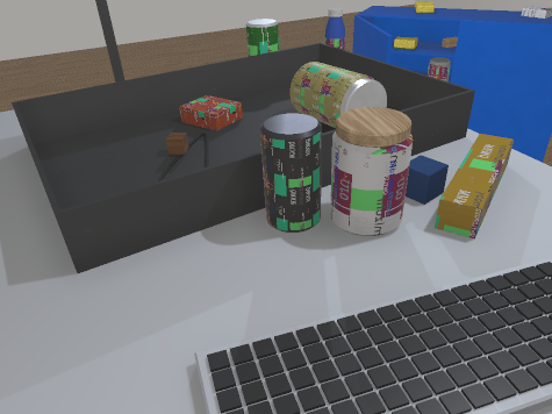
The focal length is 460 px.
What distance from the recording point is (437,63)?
192.7 cm

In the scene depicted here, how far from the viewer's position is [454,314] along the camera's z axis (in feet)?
1.279

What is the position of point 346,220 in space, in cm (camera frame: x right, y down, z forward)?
(8.0, 1.5, 51.5)

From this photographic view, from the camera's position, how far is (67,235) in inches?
18.30

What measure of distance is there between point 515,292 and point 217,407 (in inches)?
11.02

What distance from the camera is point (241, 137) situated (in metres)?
0.768

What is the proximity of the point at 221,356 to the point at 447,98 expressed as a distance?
0.510 meters

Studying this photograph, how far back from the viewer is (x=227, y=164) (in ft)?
1.728

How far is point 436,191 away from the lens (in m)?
0.578

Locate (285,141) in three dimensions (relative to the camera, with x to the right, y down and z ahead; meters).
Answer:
(0.010, -0.066, 0.471)

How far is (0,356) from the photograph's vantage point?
0.396 metres

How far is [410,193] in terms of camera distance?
22.93 inches

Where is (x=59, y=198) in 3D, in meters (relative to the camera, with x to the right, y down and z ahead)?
(-0.290, -0.011, 0.623)

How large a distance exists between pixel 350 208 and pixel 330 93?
0.259 m

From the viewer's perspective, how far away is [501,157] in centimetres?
58.5

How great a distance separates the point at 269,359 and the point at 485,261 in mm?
261

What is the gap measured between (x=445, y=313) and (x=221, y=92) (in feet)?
2.183
